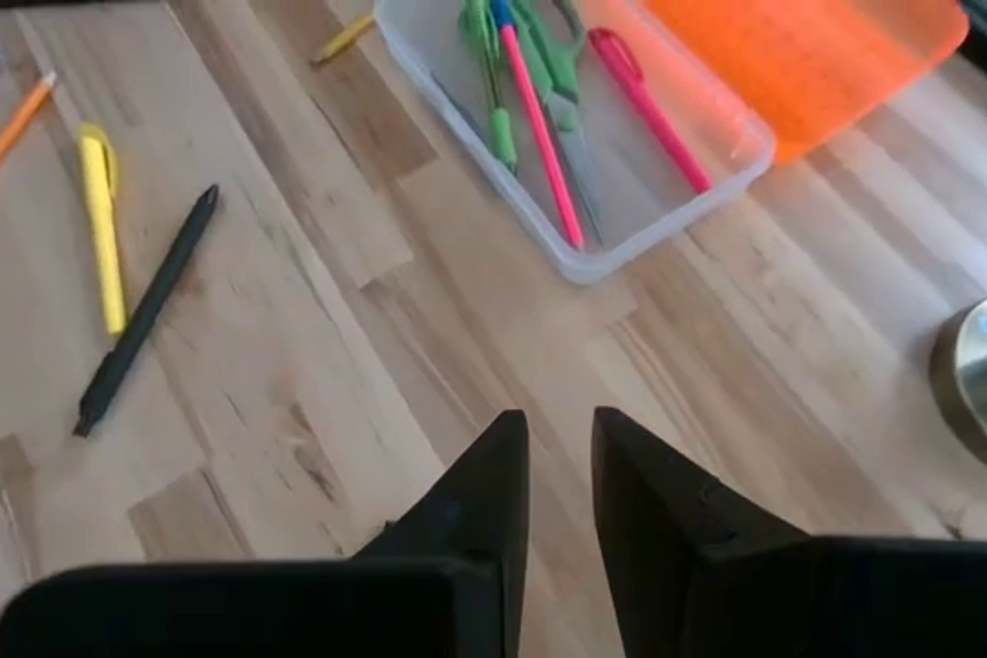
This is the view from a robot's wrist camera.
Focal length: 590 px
* **remaining end effector advance to the pink pen at (611, 48):** 29.4 cm.
* **fingertip distance (the yellow marker at (99, 170)):** 33.4 cm.
* **the black pen at (119, 357) forward separation from the jaw tips along the tool axis:** 16.7 cm.
* **the black pen at (119, 357) lateral offset from jaws:** 19.6 cm left.
* **L/R of the pink pen at (611, 48) w.r.t. gripper:** Right.
* **required vertical TCP shift to the pink pen at (611, 48), wrist frame:** 9.0 cm up.
